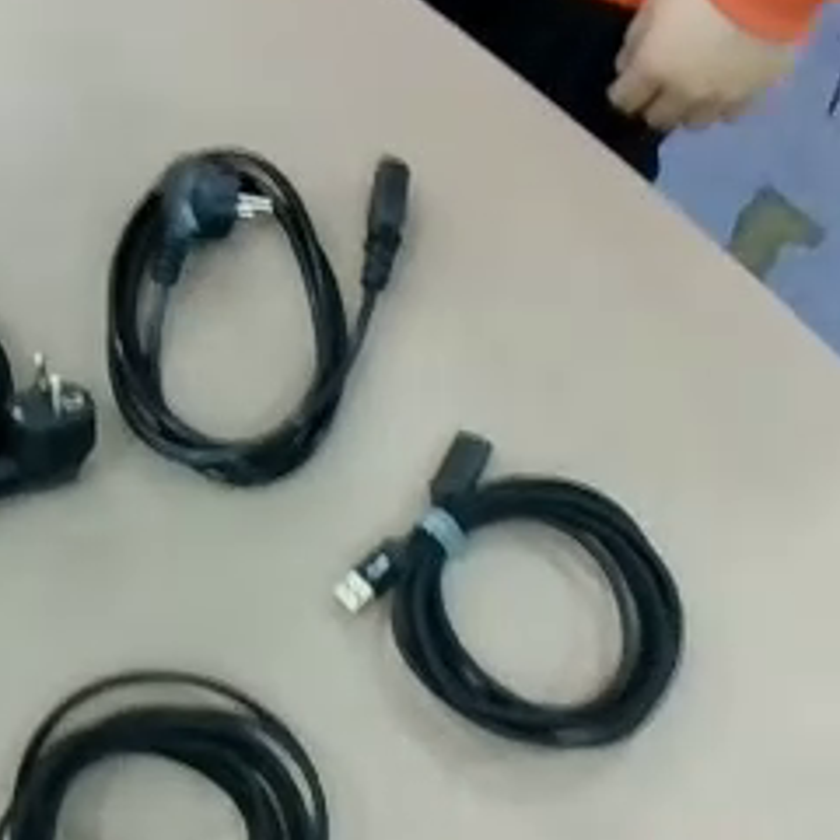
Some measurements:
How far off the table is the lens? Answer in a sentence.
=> The camera is at 19.9 inches.
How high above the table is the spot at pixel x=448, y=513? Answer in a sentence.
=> Its height is 0.7 inches.
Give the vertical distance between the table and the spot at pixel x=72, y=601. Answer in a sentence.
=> Its height is 0.0 inches.
